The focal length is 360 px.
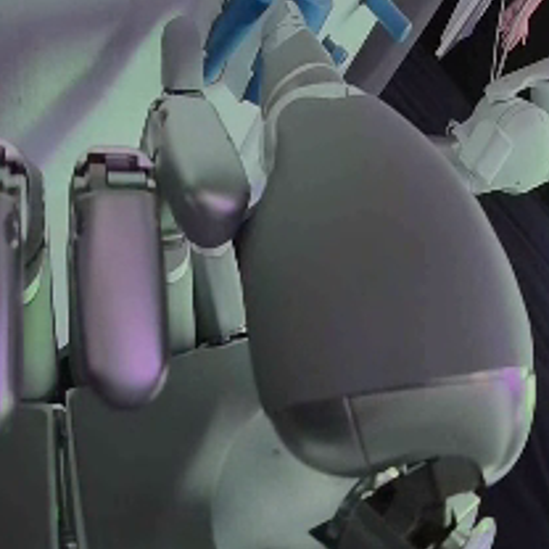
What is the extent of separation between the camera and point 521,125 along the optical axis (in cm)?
32.2

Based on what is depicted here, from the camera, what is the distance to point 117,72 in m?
0.119

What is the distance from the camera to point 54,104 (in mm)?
106

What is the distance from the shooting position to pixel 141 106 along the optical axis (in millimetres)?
146

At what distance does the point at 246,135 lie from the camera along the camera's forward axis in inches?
10.79

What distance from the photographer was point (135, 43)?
0.115 m

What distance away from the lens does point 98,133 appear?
0.452ft

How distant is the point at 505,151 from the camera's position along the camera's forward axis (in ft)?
1.065

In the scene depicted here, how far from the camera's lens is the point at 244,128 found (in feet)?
0.851
